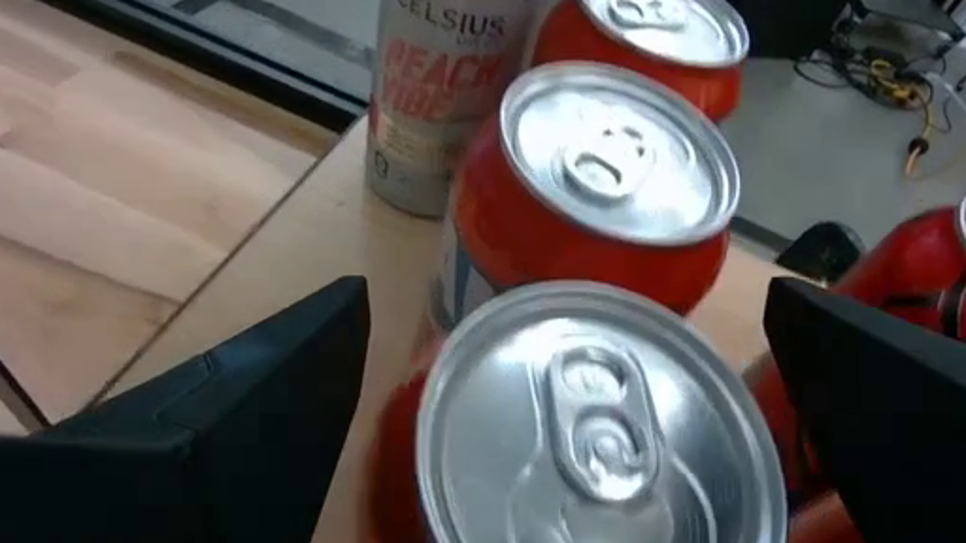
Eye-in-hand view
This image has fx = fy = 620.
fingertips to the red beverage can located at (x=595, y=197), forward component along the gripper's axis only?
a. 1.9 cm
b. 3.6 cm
a.
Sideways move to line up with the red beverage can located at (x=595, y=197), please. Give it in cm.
right by 0.3 cm
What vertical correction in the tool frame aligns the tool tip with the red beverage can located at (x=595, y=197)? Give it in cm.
up by 1.4 cm
